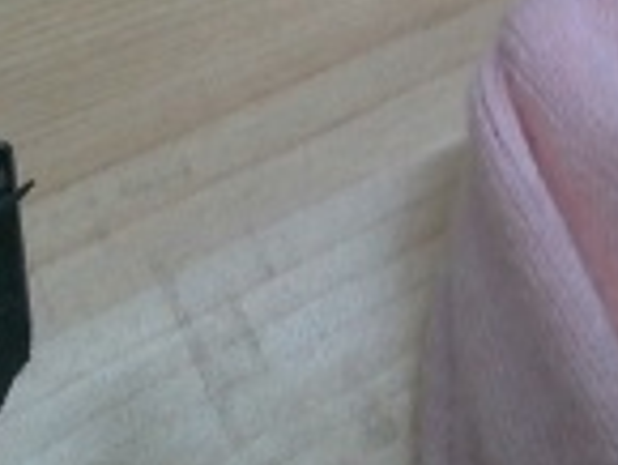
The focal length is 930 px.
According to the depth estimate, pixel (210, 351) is 15.3 centimetres from the camera.
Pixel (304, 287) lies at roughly 15.8 centimetres from the camera.
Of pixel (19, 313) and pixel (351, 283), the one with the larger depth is pixel (351, 283).
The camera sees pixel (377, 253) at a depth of 16.0 centimetres.
